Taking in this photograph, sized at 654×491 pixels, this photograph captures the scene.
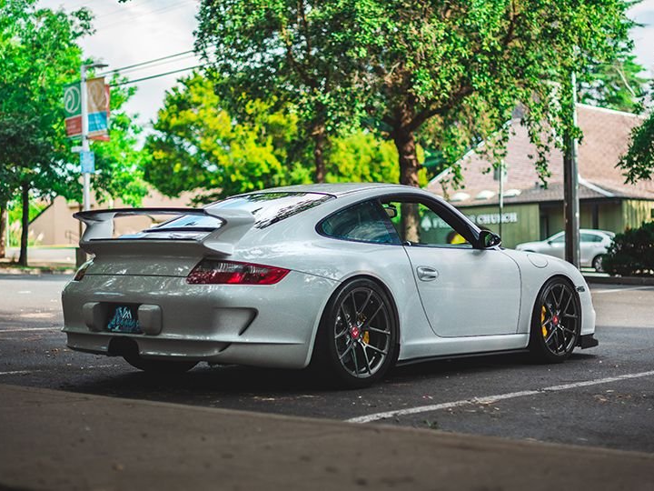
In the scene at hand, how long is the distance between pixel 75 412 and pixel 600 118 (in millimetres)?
46695

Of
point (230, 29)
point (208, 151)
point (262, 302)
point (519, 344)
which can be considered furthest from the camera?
point (208, 151)

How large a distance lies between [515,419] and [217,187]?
4611 centimetres

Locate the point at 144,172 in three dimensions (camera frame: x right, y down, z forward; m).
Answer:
(-9.45, -3.80, 51.92)

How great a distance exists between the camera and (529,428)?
17.7ft

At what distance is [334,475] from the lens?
3.62 metres

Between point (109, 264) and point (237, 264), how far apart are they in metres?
1.04

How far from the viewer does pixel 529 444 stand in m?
4.20

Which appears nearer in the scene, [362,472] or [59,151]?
[362,472]

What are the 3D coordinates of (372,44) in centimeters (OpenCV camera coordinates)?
(108, -472, 2339)

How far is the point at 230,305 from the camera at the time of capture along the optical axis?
6.24m

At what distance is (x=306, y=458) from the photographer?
3890mm

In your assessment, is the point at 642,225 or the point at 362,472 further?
the point at 642,225

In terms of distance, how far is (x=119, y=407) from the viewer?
5.20 m

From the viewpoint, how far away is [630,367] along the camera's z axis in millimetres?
8107

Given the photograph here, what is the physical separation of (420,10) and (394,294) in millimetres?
18695

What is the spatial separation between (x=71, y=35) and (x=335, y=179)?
20242 millimetres

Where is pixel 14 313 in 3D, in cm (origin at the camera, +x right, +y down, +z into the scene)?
(-444, 96, 1426)

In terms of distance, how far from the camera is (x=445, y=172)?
2133 inches

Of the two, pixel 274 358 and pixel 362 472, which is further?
pixel 274 358

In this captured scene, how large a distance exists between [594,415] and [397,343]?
64.3 inches

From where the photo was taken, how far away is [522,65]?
25.1 metres

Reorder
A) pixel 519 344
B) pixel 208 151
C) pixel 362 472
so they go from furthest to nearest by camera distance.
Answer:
pixel 208 151 → pixel 519 344 → pixel 362 472
